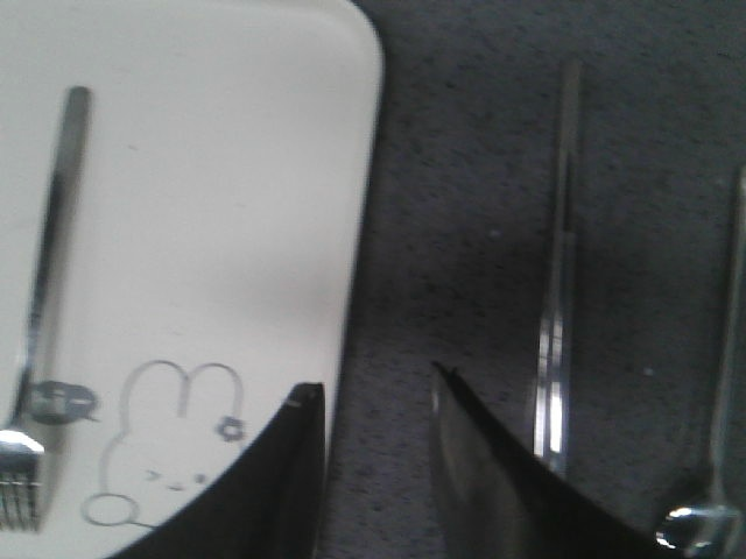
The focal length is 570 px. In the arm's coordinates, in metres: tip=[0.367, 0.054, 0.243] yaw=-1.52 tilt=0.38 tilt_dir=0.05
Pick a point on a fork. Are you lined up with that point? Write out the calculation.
Fork: pixel (21, 453)
Spot straight below the gripper: (381, 345)
Error right in the image ≈ -0.147 m
Error up in the image ≈ -0.040 m
Image right, in the arm's axes = (cos(yaw), sin(yaw)) = (cos(-1.52), sin(-1.52)) = (0.051, -0.999)
Image up, in the arm's axes = (-sin(yaw), cos(yaw)) = (0.999, 0.051)
Move = error right × image right + error up × image up = -0.147 × (0.051, -0.999) + (-0.040) × (0.999, 0.051) = (-0.047, 0.145) m
Goal = tip + move = (0.367, 0.054) + (-0.047, 0.145) = (0.320, 0.199) m
Length of the move = √((-0.047)² + 0.145²) = 0.152 m
Lined up (within 0.02 m)? 0.152 ≥ 0.02, so no
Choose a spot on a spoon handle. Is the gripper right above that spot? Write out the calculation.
Spoon handle: pixel (718, 430)
Spot straight below the gripper: (381, 345)
Error right in the image ≈ 0.147 m
Error up in the image ≈ -0.041 m
Image right, in the arm's axes = (cos(yaw), sin(yaw)) = (cos(-1.52), sin(-1.52)) = (0.051, -0.999)
Image up, in the arm's axes = (-sin(yaw), cos(yaw)) = (0.999, 0.051)
Move = error right × image right + error up × image up = 0.147 × (0.051, -0.999) + (-0.041) × (0.999, 0.051) = (-0.033, -0.149) m
Goal = tip + move = (0.367, 0.054) + (-0.033, -0.149) = (0.334, -0.095) m
Length of the move = √((-0.033)² + (-0.149)²) = 0.153 m
Lined up (within 0.02 m)? 0.153 ≥ 0.02, so no
